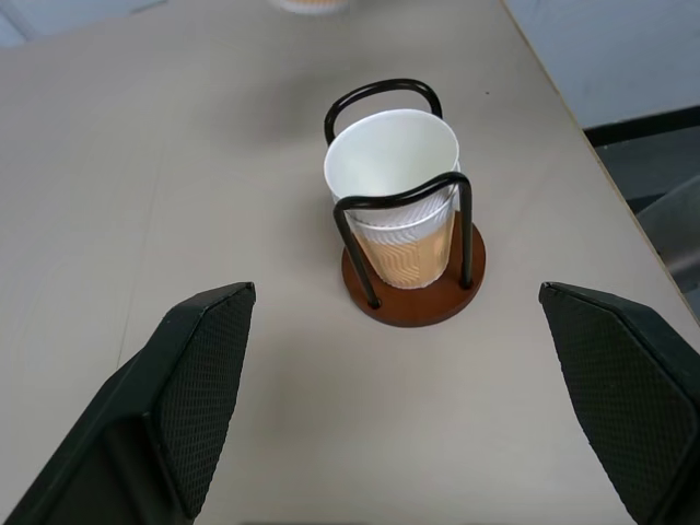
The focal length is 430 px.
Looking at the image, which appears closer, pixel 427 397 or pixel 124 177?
pixel 427 397

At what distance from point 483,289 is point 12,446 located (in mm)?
357

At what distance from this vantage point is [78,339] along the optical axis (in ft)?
1.136

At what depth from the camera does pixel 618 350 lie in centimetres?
7.3

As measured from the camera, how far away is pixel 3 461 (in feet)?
1.003

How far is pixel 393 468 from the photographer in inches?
9.94

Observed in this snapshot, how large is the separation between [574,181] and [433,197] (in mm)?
179

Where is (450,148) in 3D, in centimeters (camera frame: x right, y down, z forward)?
(5.2, -6.1, 22.8)

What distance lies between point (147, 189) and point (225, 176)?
0.084m

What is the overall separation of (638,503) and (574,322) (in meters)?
0.033

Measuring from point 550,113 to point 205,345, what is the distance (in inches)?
14.93

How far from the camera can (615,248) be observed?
0.296 meters

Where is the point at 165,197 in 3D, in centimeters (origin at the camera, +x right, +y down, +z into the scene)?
(-17.6, -6.4, 40.9)

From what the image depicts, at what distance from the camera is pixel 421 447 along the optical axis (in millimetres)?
256

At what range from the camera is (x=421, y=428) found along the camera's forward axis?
261mm

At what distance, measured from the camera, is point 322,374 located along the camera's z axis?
0.288 meters

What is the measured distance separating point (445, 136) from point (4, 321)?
1.312ft

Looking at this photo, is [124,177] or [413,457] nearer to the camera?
[413,457]

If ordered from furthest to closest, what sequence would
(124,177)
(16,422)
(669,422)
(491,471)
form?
(124,177) > (16,422) > (491,471) > (669,422)

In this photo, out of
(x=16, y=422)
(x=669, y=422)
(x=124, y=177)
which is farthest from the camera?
(x=124, y=177)

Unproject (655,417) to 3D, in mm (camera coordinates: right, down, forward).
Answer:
(46, 23, 65)

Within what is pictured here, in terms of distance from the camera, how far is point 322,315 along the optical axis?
31.0 centimetres
